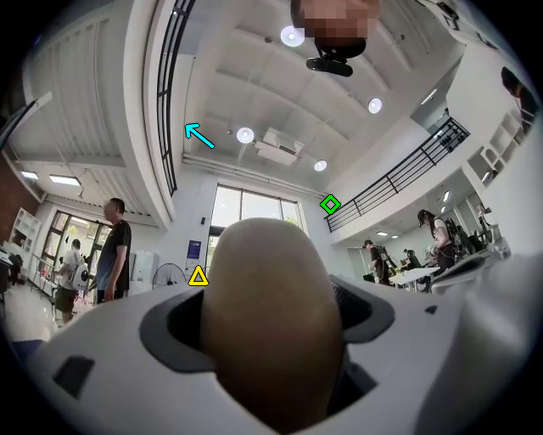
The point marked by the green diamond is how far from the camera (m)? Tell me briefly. The camera is 4.71 m from the point marked by the green diamond.
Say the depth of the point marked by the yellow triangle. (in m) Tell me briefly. It's 2.26 m away.
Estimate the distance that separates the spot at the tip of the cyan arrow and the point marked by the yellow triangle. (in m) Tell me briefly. roughly 3.40 m
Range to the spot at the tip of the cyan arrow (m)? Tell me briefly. It's 2.39 m away.
